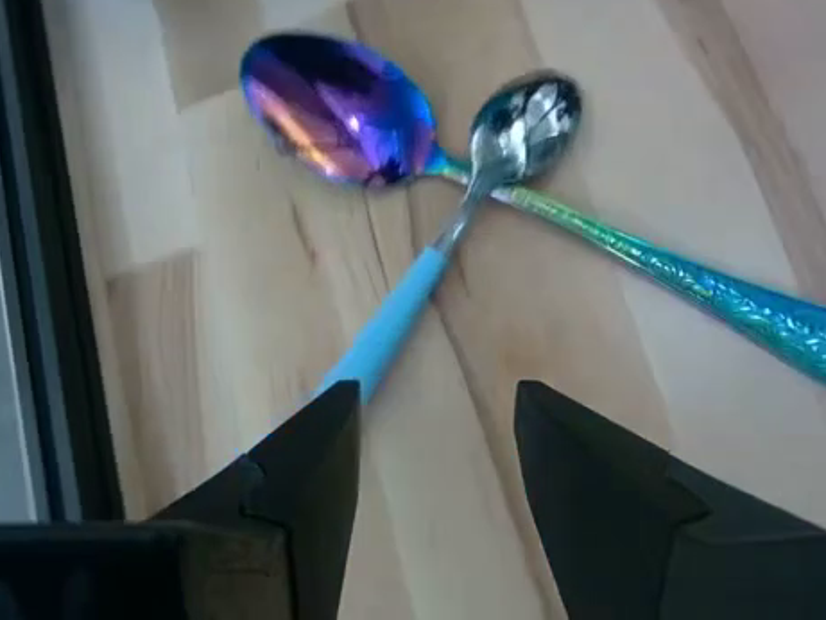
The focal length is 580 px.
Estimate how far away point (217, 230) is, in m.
0.21
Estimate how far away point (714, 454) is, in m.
0.16
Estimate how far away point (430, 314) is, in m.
0.18
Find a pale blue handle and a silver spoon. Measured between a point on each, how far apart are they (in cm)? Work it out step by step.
Pale blue handle: pixel (364, 366), depth ≈ 18.0 cm
Silver spoon: pixel (527, 119), depth ≈ 17.8 cm
Gap in the image plane ≈ 9.1 cm
Depth gap = 18.0 - 17.8 = 0.2 cm
Straight-line distance = sqrt(gap in the image plane^2 + depth gap^2) = sqrt(9.1^2 + 0.2^2) = 9.1 cm
